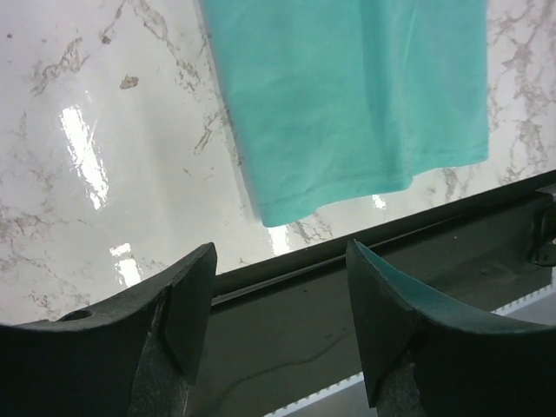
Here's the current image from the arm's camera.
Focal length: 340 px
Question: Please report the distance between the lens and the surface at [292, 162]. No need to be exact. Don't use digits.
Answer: Nine inches

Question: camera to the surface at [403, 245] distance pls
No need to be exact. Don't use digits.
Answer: Twelve inches

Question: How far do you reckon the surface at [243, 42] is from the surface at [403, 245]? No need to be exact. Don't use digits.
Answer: Eight inches

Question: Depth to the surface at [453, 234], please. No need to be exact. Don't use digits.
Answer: Thirteen inches

